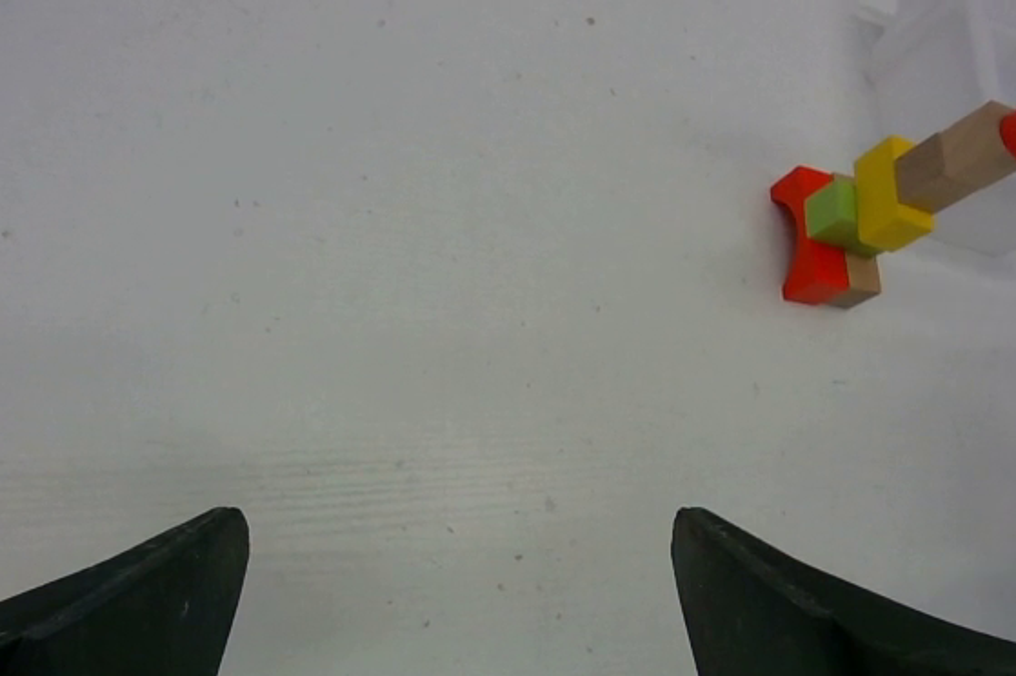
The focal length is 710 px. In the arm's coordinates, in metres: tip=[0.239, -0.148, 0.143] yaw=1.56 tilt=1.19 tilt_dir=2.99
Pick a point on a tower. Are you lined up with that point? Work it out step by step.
Tower: pixel (880, 208)
Where the gripper would land if it went straight down: (341, 616)
Gap right in the image ≈ 0.258 m
Gap up in the image ≈ 0.213 m
Image right, in the arm's axes = (cos(yaw), sin(yaw)) = (cos(1.56), sin(1.56)) = (0.011, 1.000)
Image up, in the arm's axes = (-sin(yaw), cos(yaw)) = (-1.000, 0.011)
Move = gap right × image right + gap up × image up = 0.258 × (0.011, 1.000) + 0.213 × (-1.000, 0.011) = (-0.210, 0.260) m
Goal = tip + move = (0.239, -0.148) + (-0.210, 0.260) = (0.029, 0.112) m
Distance to move = √((-0.210)² + 0.260²) = 0.334 m
Lined up (within 0.02 m)? 0.334 ≥ 0.02, so no
